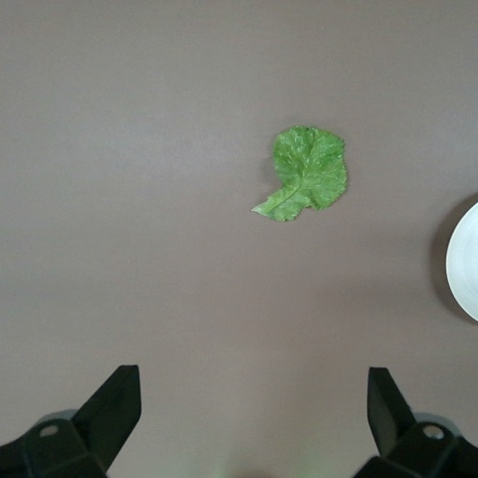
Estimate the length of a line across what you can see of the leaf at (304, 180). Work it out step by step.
Real span ≈ 14.1 cm
Opposite edges: (292, 218), (322, 130)
Apparent span = √((322 − 292)² + (218 − 130)²) = 93 px
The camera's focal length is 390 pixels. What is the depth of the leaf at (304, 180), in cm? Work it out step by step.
Distance from the camera = focal length × real span ÷ apparent span = 390 × 14.1 ÷ 93 = 59.1 cm
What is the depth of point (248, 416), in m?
0.669
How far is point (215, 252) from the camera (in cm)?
62.7
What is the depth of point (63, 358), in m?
0.671
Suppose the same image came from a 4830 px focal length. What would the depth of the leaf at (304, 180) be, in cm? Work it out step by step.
Distance from the camera = focal length × real span ÷ apparent span = 4830 × 14.1 ÷ 93 = 732.3 cm
